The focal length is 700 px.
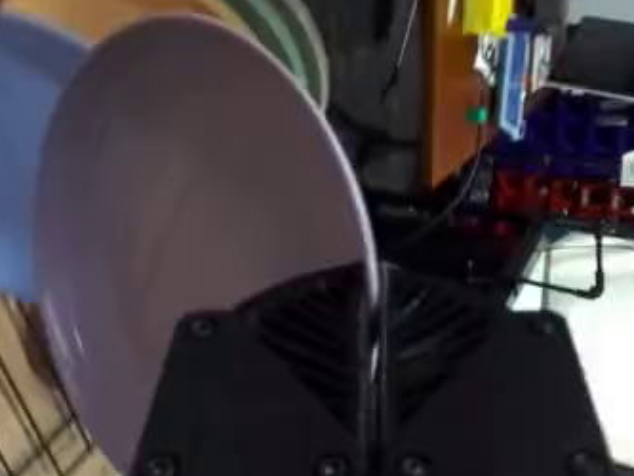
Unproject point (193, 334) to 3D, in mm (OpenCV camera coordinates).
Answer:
(-28, 22, 159)

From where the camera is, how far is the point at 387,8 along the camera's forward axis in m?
3.01

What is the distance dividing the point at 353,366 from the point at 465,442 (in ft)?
0.10

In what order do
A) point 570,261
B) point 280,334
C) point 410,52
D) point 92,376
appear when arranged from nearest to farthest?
point 280,334
point 92,376
point 570,261
point 410,52

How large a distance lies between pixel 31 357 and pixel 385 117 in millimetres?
2797

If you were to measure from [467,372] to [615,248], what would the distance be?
122.4cm

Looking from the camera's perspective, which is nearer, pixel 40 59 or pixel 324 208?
pixel 324 208

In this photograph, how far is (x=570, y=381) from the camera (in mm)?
138

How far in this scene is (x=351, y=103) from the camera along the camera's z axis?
285.1 centimetres

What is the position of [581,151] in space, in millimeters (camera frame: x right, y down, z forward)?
(1142, -374, 2929)

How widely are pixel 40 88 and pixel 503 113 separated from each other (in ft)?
5.32

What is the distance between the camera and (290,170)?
20.5 cm

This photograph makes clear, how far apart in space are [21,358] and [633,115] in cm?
286.1

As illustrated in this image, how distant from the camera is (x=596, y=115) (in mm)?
2876

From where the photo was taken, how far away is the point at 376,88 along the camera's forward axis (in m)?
3.03

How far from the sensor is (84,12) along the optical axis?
1.282 feet

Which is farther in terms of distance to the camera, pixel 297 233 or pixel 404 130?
pixel 404 130

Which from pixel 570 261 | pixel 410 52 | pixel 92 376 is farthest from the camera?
pixel 410 52

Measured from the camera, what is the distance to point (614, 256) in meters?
1.25

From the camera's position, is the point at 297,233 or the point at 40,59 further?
the point at 40,59

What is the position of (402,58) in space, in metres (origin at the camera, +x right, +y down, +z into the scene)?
(0.404, -0.847, 3.237)

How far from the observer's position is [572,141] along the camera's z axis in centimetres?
293.8
